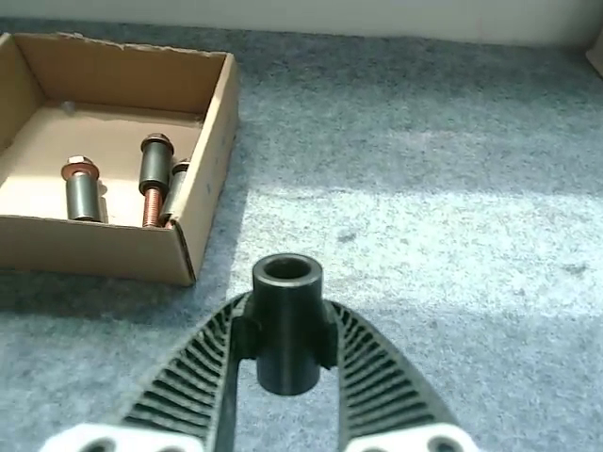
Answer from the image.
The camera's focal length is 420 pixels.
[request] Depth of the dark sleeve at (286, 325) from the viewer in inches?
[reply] 4.0 inches
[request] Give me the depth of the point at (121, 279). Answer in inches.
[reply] 9.0 inches
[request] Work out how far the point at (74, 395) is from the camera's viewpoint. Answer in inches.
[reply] 7.5 inches
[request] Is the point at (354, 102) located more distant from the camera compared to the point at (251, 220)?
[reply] yes
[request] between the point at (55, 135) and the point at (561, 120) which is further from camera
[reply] the point at (561, 120)
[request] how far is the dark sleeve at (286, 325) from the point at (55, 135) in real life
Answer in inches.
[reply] 10.7 inches
